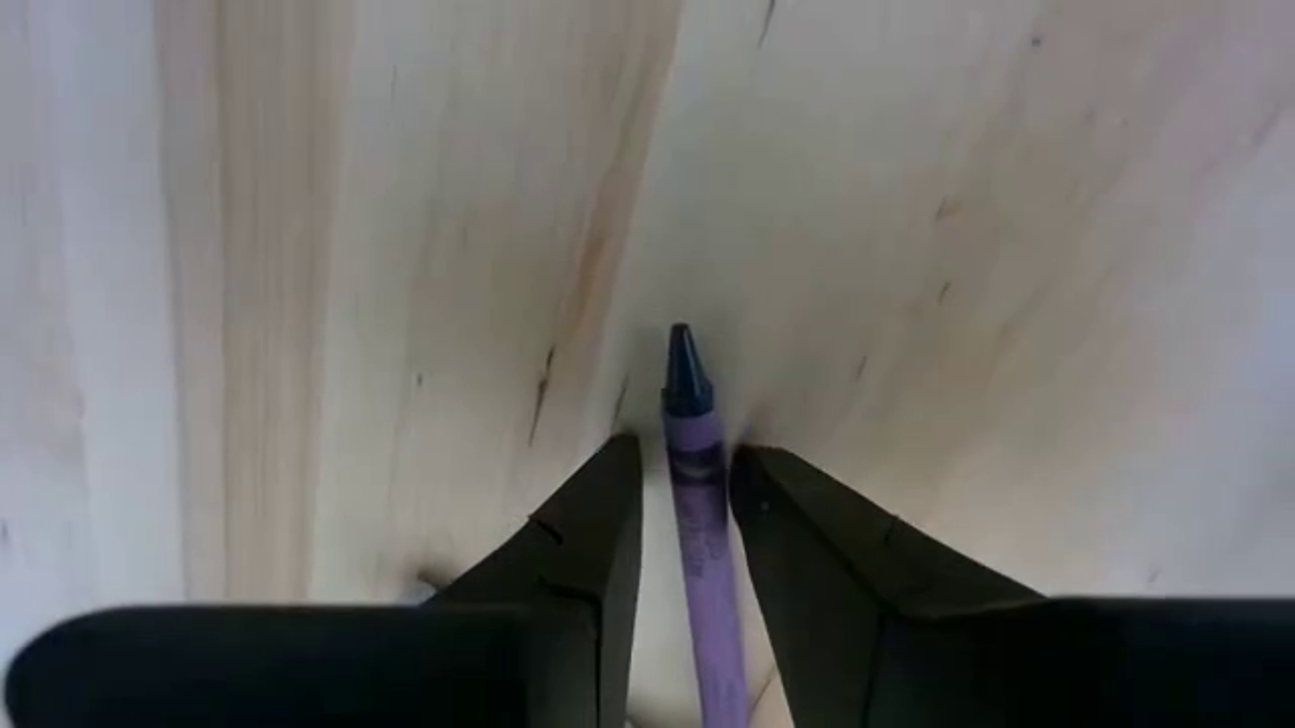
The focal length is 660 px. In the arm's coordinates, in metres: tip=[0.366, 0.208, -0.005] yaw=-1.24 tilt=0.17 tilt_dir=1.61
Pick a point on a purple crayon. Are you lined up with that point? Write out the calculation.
Purple crayon: at (699, 508)
Spot straight below the gripper: (707, 470)
Offset right in the picture ~ -0.001 m
Offset up in the picture ~ -0.002 m
Picture right, in the arm's axes = (cos(yaw), sin(yaw)) = (cos(-1.24), sin(-1.24)) = (0.325, -0.946)
Picture up, in the arm's axes = (-sin(yaw), cos(yaw)) = (0.946, 0.325)
Move = offset right * picture right + offset up * picture up = -0.001 * (0.325, -0.946) + (-0.002) * (0.946, 0.325) = (-0.002, 0.000) m
New position = tip + move = (0.366, 0.208) + (-0.002, 0.000) = (0.364, 0.208) m
Length of the move = sqrt((-0.002)**2 + 0.000**2) = 0.002 m
Lined up (within 0.02 m)? 0.002 < 0.02, so yes
